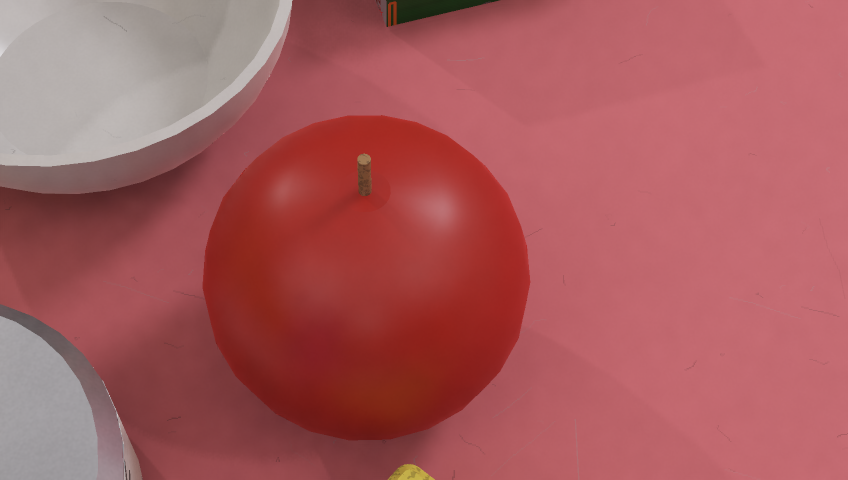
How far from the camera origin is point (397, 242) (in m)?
0.227

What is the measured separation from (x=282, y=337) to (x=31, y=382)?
0.053 metres

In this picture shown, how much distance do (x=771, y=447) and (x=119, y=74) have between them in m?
0.191

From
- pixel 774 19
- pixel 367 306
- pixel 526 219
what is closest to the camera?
pixel 367 306

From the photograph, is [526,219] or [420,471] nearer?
[420,471]

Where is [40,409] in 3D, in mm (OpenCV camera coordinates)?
(-75, 33, 236)

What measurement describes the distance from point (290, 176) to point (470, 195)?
0.116ft

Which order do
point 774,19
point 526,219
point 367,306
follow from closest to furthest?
point 367,306
point 526,219
point 774,19

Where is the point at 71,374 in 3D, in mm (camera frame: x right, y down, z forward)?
(-70, 27, 240)

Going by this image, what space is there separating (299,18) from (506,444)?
139mm

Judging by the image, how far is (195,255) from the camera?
0.297 meters

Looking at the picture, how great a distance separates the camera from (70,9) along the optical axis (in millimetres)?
334

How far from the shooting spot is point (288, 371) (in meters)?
0.231

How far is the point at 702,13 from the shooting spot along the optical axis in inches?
13.59

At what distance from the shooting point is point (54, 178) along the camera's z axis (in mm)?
267

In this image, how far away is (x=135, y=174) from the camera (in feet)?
0.904

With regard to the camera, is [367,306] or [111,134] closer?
[367,306]

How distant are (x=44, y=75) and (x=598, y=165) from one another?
0.149 meters

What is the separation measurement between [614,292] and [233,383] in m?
0.094

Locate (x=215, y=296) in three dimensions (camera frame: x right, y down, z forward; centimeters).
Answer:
(-4.1, 1.1, 23.9)

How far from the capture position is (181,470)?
26.6 cm

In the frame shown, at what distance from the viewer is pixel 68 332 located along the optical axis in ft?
0.933

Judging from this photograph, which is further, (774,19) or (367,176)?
(774,19)
